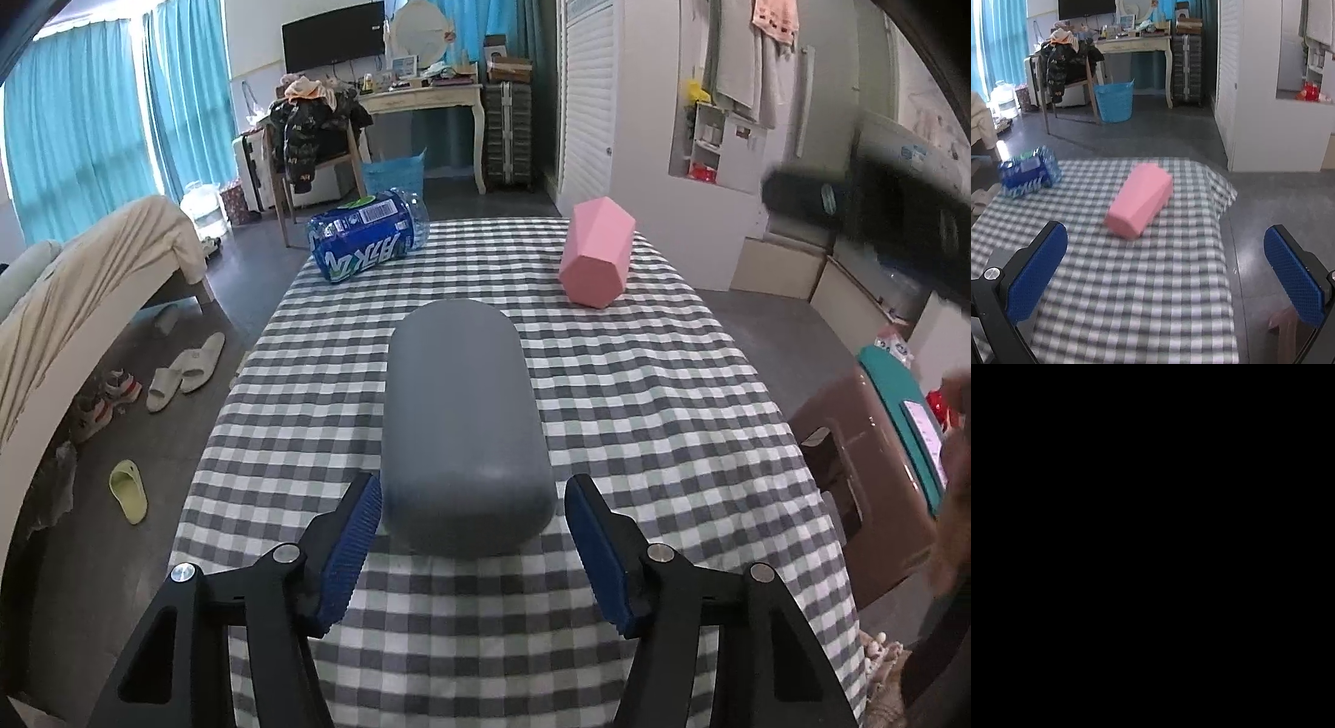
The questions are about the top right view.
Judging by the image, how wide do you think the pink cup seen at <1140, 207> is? Close to 2.3 inches.
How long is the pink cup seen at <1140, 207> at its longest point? Estimated 4.3 inches.
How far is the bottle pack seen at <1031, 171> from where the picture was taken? The bottle pack seen at <1031, 171> sits about 13.9 inches away.
